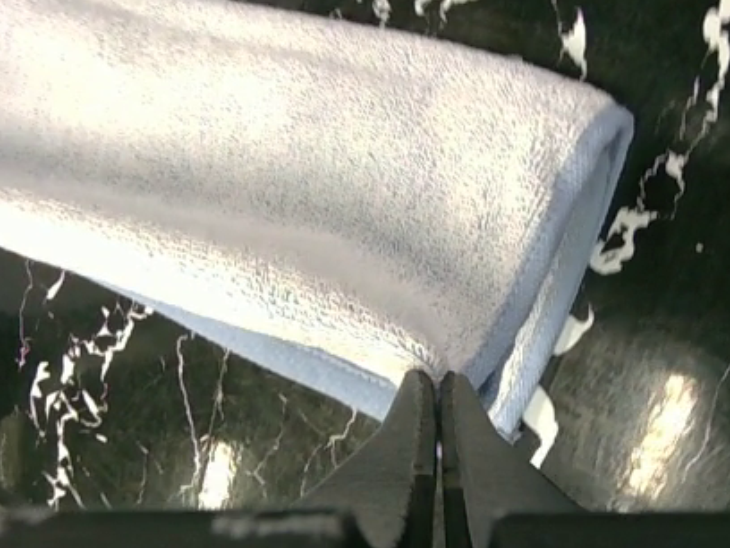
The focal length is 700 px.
- closer: the spot at 8,11 or the spot at 575,412: spot at 575,412
- measured depth of the spot at 559,299 (mm): 198
- the spot at 262,95 depth from viewpoint (mm): 249
- closer: the spot at 423,459 or the spot at 639,495: spot at 423,459
- range to the spot at 414,258 (mm): 213
- point-to-point distance the spot at 262,95–the spot at 575,412 (mm): 150
